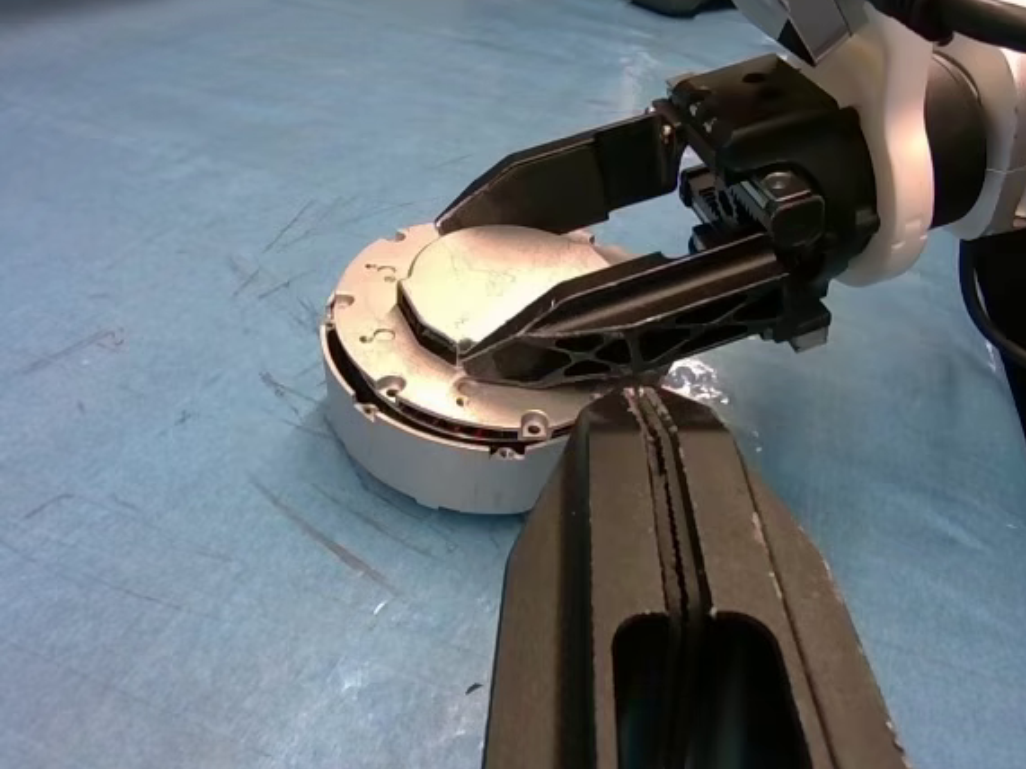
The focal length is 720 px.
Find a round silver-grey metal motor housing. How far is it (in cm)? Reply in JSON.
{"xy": [469, 446], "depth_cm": 16.1}
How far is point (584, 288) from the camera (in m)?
0.159
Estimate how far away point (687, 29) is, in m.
0.620
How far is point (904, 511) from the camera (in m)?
0.202
